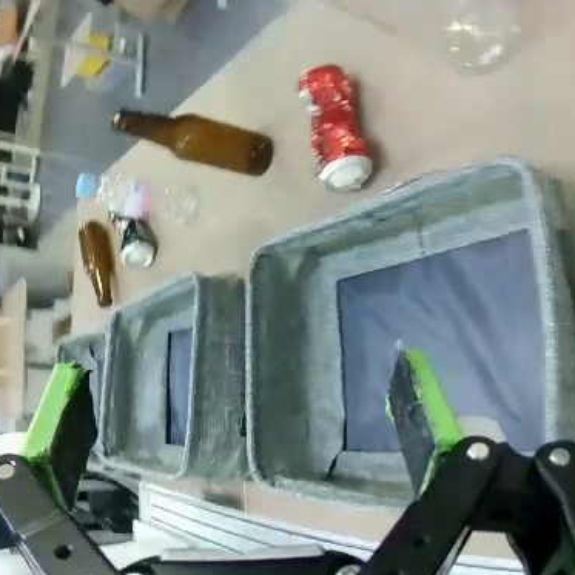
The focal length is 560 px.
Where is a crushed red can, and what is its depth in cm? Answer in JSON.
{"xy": [342, 156], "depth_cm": 49.5}
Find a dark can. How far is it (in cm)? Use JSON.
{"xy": [137, 244], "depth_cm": 89.0}
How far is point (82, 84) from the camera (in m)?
4.152
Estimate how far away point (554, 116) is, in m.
0.359
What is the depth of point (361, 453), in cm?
45.3
